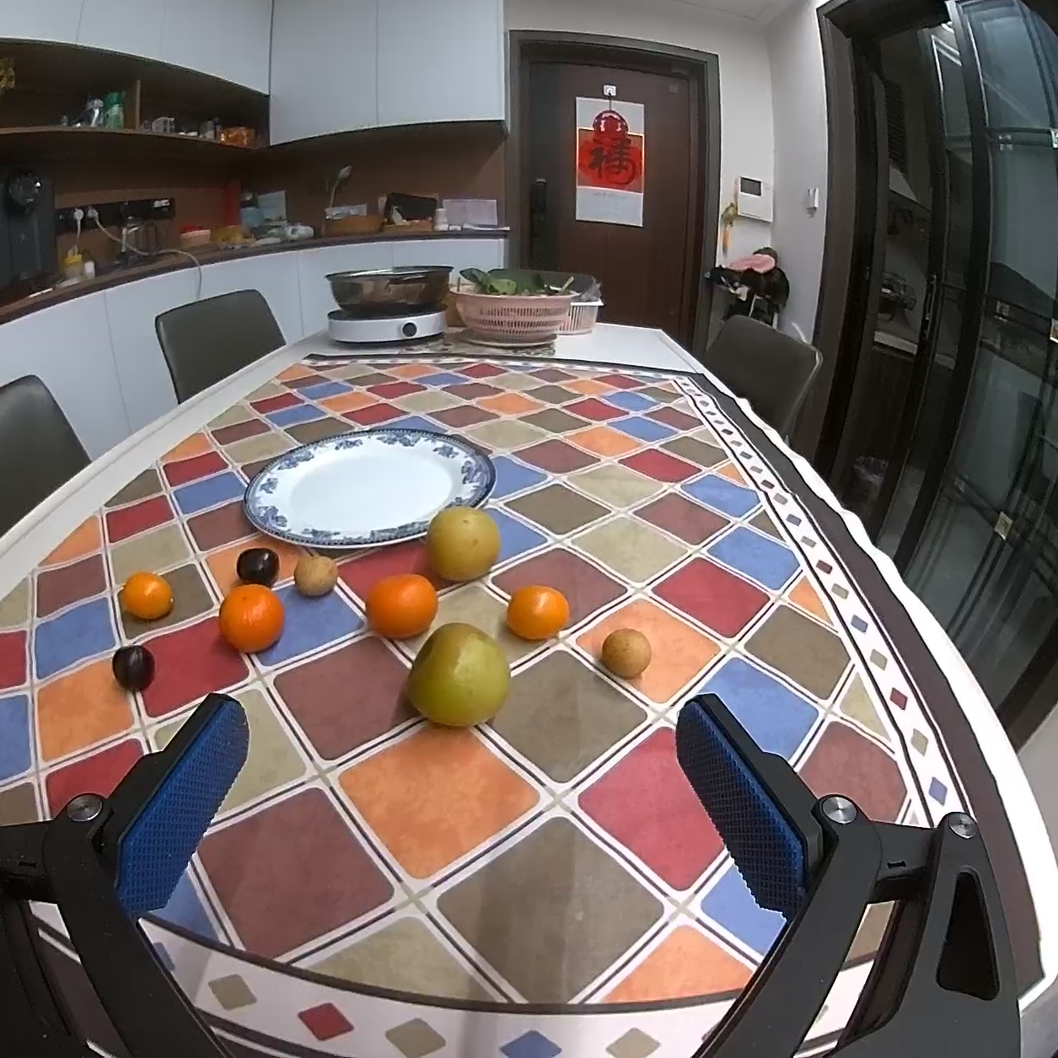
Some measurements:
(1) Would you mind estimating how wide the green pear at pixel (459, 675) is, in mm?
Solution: 45
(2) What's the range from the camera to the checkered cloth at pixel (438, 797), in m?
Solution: 0.212
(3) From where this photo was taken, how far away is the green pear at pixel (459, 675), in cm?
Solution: 22.5
